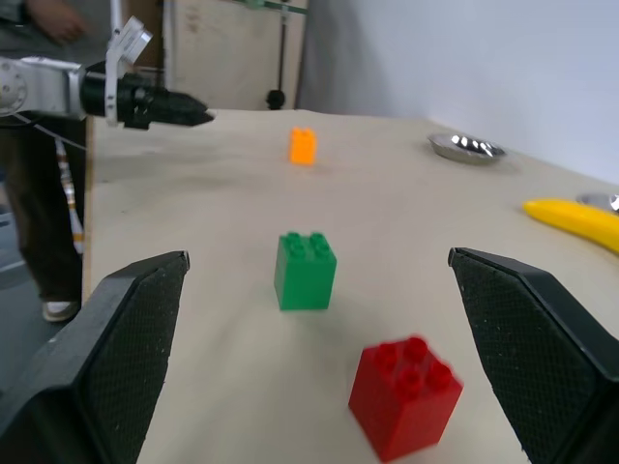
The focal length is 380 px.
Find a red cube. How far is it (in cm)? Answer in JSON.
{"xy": [405, 391], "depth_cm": 15.0}
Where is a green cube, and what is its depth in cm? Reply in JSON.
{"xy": [305, 270], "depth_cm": 23.5}
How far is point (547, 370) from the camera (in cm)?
6.6
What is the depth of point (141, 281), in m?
0.076
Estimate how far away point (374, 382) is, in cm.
16.4
